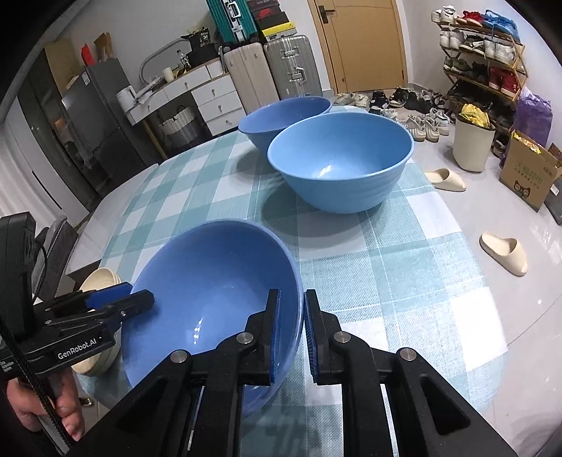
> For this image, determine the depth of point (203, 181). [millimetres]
I'd estimate 425 mm.
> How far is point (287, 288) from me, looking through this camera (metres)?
I'd say 0.144 m.
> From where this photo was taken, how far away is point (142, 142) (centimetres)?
156.2 cm from the camera.
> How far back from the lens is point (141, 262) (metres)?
The camera is 0.322 m from point (141, 262).
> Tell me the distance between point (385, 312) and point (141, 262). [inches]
15.3 in
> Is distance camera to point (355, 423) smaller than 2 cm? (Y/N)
N
